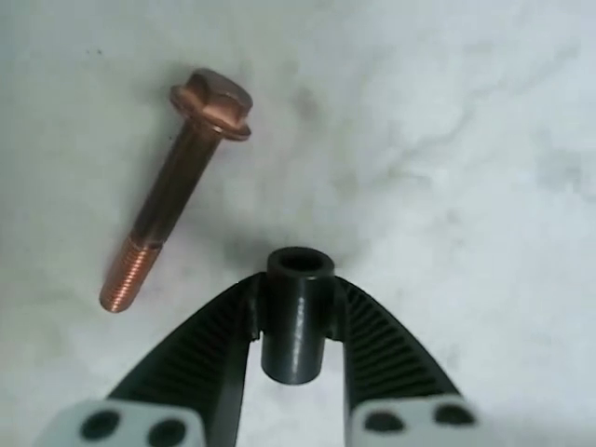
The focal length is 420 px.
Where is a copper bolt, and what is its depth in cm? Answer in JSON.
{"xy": [178, 186], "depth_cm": 10.9}
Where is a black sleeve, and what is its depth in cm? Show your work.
Pixel: (298, 321)
Edge pixels: (288, 383), (316, 250)
Span in the image = √((316 - 288)² + (383 - 250)²) = 136 px
True span ≈ 4.1 cm
Distance from the camera = focal length × true span / span in the image = 420 × 4.1 / 136 = 12.7 cm
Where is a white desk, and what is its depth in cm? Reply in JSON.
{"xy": [466, 140], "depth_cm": 11.2}
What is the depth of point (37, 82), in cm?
10.5
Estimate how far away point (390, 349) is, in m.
0.10
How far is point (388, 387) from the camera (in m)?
0.09
